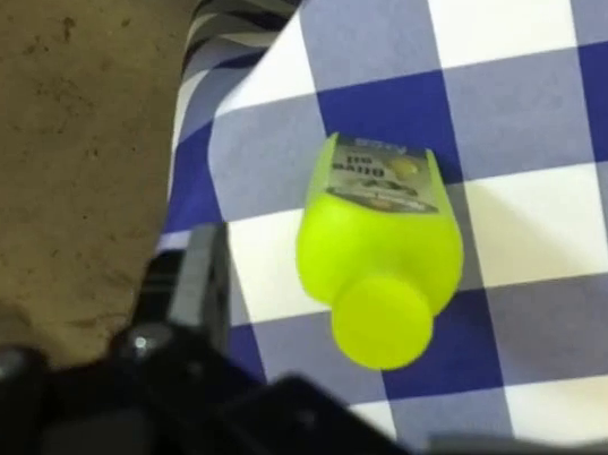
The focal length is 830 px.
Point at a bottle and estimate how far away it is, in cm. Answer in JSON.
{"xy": [379, 238], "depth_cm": 18.8}
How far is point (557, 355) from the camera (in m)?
0.30
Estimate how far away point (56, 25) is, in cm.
108.9
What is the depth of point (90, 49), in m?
1.09
